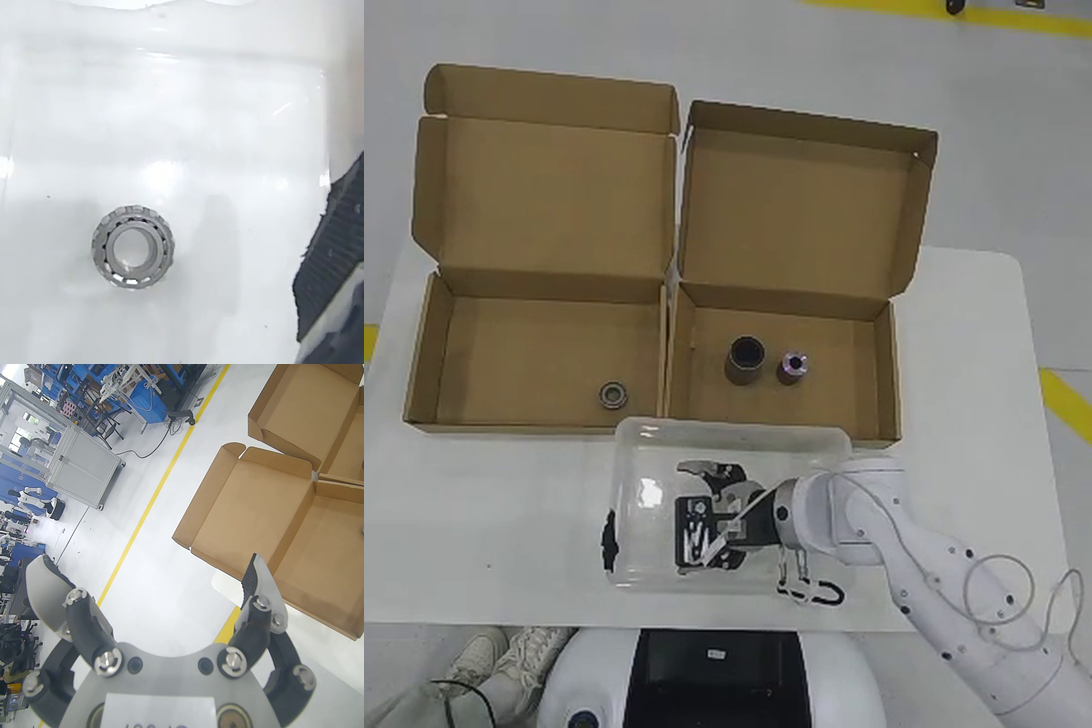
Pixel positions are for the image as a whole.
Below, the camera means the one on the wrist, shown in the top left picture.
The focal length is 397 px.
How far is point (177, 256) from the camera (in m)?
0.19
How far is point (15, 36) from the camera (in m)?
0.20
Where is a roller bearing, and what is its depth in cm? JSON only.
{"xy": [131, 248], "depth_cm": 17.9}
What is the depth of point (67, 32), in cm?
19.5
